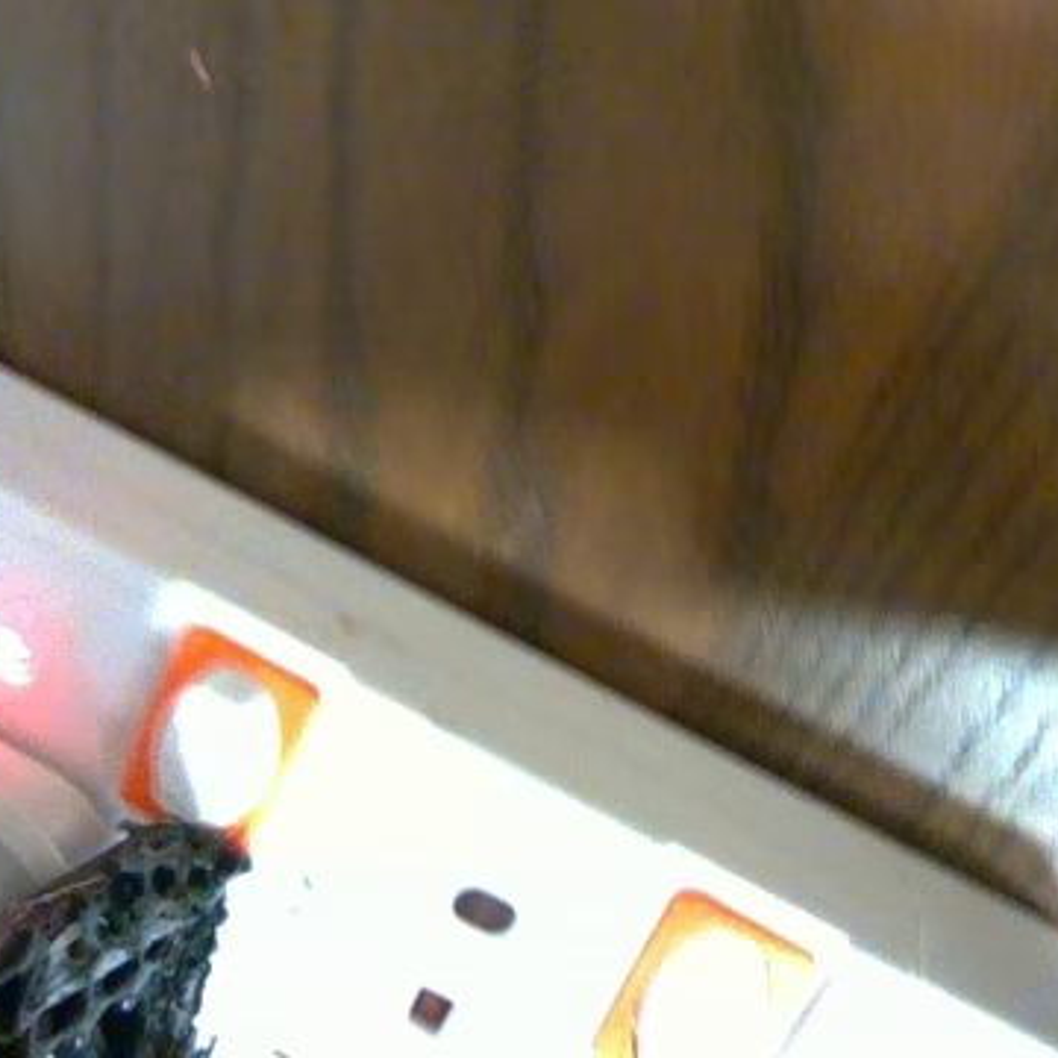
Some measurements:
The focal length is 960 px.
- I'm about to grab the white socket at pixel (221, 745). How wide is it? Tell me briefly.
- Probably around 0.5 inches.
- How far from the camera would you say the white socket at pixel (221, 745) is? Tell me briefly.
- Its depth is about 3.8 inches.
